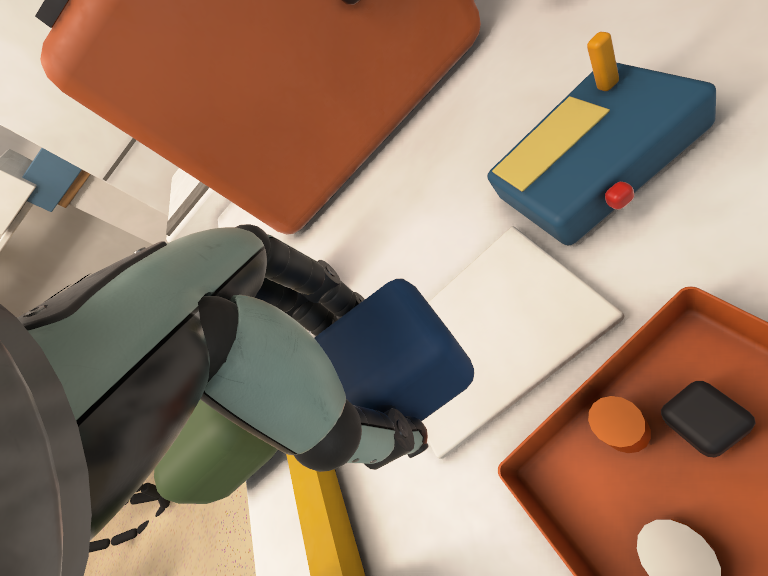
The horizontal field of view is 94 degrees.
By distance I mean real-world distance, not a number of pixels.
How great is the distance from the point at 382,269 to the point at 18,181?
2937 mm

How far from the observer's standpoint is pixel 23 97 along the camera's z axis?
1803 mm

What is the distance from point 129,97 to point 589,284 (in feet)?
2.577

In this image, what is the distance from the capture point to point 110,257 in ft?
11.387

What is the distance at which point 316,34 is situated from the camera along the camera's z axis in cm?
66.9

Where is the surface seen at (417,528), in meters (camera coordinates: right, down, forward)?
(0.042, 0.298, 0.448)

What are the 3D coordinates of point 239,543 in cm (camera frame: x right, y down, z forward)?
(-65.9, 116.6, 164.9)

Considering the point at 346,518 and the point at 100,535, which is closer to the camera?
the point at 346,518

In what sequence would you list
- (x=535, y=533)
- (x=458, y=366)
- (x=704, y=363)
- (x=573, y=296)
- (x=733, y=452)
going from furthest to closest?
(x=573, y=296) > (x=535, y=533) > (x=704, y=363) > (x=733, y=452) > (x=458, y=366)

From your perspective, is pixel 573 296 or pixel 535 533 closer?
pixel 535 533

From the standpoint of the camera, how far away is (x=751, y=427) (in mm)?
285

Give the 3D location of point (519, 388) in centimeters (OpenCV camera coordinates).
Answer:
(16.1, 11.9, 42.9)

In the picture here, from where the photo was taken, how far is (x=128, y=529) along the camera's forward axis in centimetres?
226.5

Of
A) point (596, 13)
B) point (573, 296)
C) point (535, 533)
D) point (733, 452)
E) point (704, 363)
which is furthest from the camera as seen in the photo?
point (596, 13)

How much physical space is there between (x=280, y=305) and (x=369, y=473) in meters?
0.456

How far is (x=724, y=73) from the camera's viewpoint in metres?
0.453

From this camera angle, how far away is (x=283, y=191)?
83.0cm

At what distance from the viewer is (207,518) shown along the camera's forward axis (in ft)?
6.086

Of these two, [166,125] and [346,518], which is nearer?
[346,518]

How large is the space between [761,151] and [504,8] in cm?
64.6

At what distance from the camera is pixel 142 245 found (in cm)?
351.4

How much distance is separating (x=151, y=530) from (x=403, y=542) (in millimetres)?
2422

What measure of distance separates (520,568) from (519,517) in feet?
0.147
